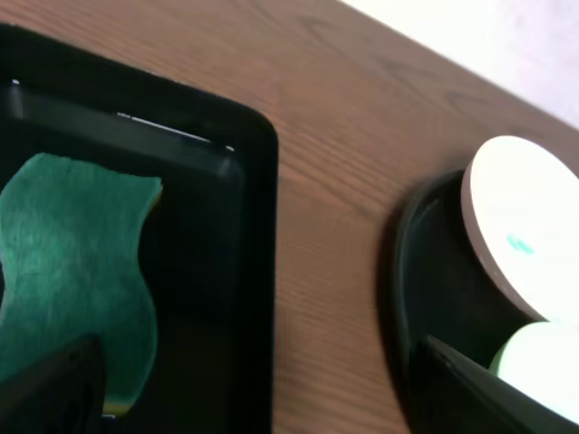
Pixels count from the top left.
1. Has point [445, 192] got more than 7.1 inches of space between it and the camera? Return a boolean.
true
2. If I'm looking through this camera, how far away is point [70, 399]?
Roughly 3.0 inches.
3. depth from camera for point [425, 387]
Around 3.6 inches.
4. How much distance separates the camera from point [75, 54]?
I'd estimate 8.5 inches.
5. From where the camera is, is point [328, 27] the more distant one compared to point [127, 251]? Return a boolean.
true
